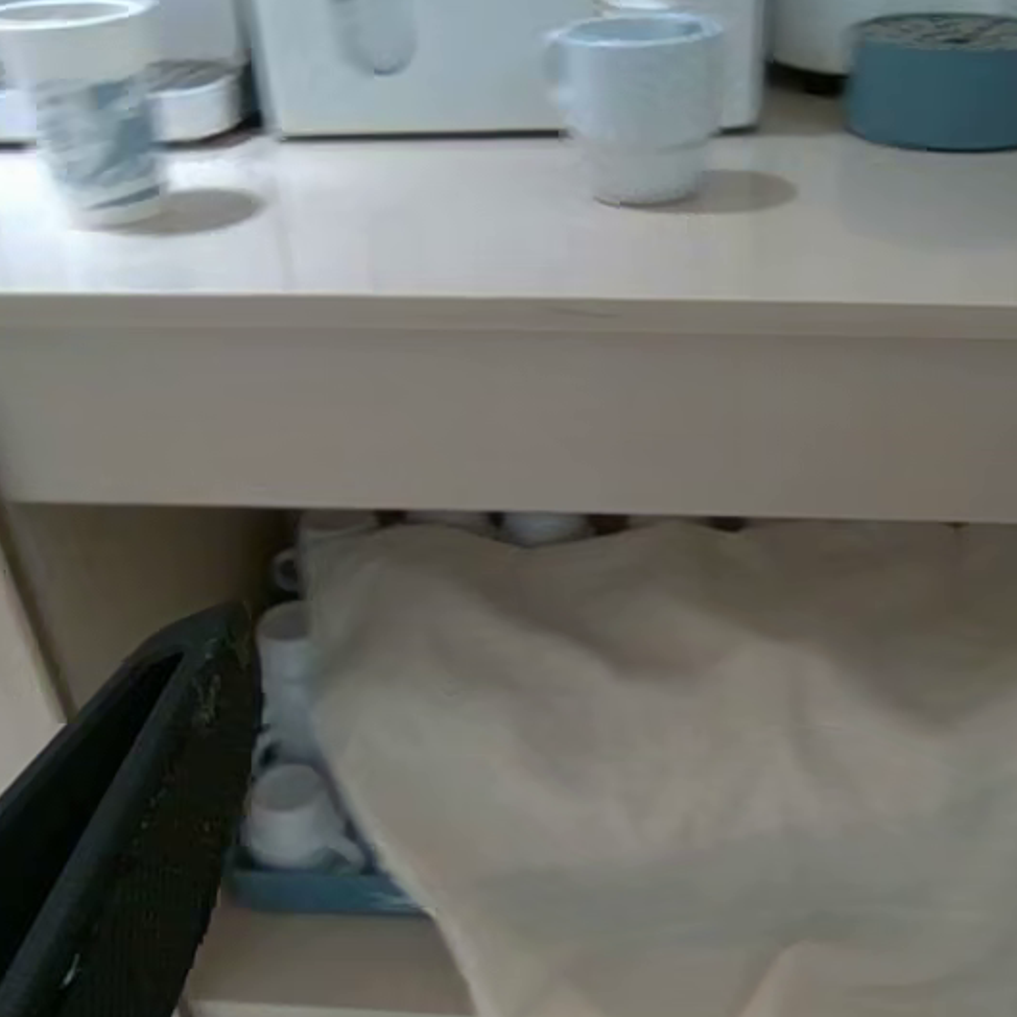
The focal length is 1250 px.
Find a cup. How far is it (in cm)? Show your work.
Position in the image: (632, 60)
Edge pixels: (559, 108), (722, 108)
Size in the image = 722 − 559 = 163 px
Physical size ≈ 7.8 cm
Depth = focal length × physical size / size in the image = 1250 × 7.8 / 163 = 59.8 cm
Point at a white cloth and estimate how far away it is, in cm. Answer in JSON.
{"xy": [778, 785], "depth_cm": 80.1}
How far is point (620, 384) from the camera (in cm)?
54.3
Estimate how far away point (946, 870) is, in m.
0.80
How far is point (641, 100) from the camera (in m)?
0.58
